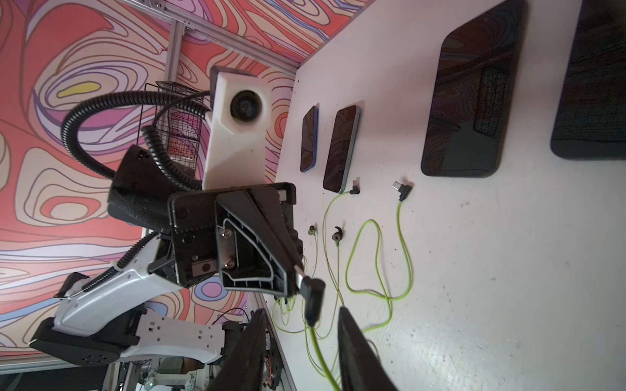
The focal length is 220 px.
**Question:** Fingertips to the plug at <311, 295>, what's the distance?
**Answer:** Around 1.2 centimeters, I'd say.

